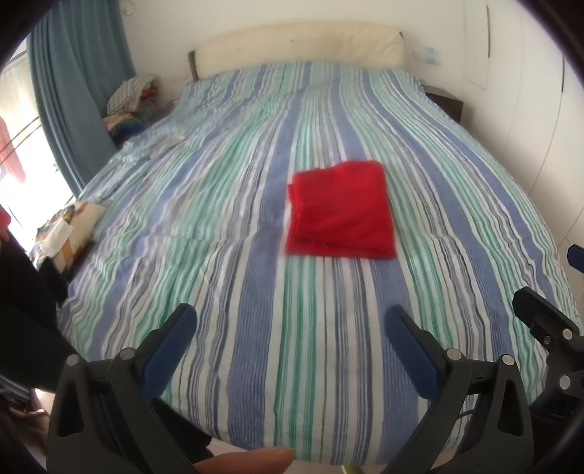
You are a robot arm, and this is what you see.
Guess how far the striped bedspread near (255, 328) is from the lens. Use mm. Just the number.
293

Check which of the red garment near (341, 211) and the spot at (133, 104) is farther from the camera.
spot at (133, 104)

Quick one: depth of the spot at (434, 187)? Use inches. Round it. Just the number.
17

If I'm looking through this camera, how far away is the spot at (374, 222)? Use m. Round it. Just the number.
0.38

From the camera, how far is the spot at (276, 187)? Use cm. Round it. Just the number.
49

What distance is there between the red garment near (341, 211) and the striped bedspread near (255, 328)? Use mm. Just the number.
253

